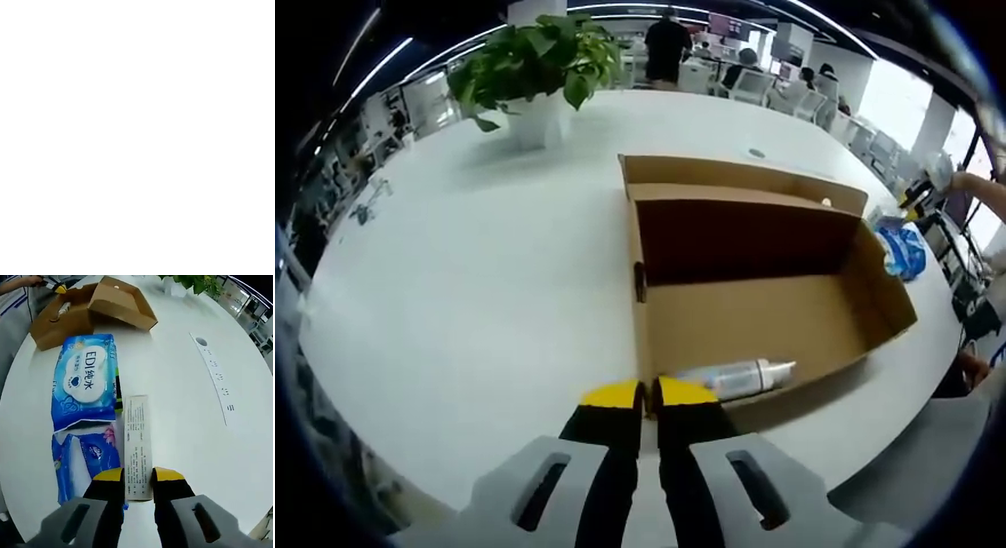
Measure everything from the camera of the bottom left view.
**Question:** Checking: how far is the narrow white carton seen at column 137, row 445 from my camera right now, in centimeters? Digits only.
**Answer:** 12.6

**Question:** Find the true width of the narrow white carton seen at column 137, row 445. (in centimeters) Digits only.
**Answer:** 2.7

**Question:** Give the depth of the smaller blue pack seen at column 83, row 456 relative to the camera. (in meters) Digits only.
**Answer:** 0.124

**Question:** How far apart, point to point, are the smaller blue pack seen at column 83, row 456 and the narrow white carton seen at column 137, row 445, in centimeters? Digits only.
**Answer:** 6.3

